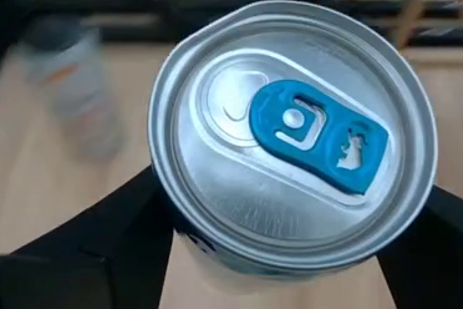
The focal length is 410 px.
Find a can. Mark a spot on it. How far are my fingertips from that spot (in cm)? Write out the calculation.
Where the fingertips would meet: pixel (274, 171), depth ≈ 10.9 cm
Can: pixel (291, 133), depth ≈ 7.5 cm
Forward = object depth − fingertip depth = 7.5 − 10.9 = -3.4 cm
Right of the fingertips ≈ 0.0 cm
Down from the fingertips ≈ -1.3 cm
Straight-line distance = √(forward² + right² + down²) = √((-3.4)² + 0.0² + (-1.3)²) = 3.6 cm
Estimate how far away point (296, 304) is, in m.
0.33
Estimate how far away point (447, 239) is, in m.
0.07
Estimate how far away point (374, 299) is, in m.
0.34
